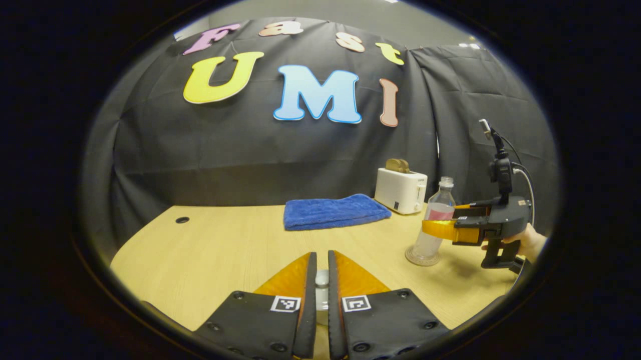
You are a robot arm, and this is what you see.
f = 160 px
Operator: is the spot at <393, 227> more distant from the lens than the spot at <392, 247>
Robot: yes
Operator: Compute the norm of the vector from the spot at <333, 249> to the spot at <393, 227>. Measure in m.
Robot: 0.234m
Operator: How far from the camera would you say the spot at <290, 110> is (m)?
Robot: 0.588m
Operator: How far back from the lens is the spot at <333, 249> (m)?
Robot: 0.369m
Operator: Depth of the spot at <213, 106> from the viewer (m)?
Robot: 0.484m
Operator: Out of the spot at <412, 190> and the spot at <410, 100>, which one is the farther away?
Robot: the spot at <410, 100>
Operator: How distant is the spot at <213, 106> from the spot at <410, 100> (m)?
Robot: 1.067m
